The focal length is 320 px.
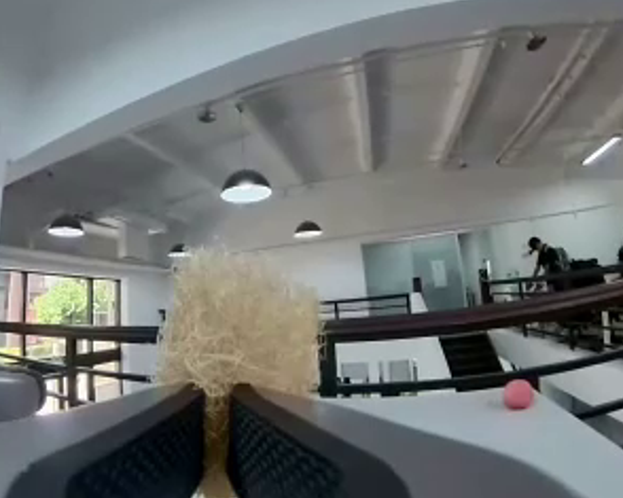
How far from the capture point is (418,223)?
6.666 meters

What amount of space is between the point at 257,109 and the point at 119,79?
2789 mm

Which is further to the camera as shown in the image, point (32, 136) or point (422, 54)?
point (422, 54)

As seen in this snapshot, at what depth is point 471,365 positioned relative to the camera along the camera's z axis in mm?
5237

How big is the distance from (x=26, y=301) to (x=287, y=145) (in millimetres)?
5578

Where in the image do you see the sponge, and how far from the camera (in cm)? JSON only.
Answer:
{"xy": [238, 321], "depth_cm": 10.7}

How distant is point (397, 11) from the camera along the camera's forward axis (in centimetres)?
119.1

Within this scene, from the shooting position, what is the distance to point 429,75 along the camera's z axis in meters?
4.042

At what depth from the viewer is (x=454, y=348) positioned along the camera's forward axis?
5.669m

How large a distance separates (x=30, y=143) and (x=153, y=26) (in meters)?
1.199

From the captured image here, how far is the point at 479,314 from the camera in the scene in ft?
3.475

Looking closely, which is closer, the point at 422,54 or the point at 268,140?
the point at 422,54

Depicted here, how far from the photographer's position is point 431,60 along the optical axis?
375.4 centimetres

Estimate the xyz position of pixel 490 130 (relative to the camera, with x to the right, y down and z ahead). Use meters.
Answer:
(3.192, -1.982, 5.315)

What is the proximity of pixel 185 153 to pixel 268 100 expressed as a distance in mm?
1696

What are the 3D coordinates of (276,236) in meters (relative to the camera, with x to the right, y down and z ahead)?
(-0.751, -0.277, 7.006)

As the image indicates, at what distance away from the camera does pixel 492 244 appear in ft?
21.982

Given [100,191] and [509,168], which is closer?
[100,191]
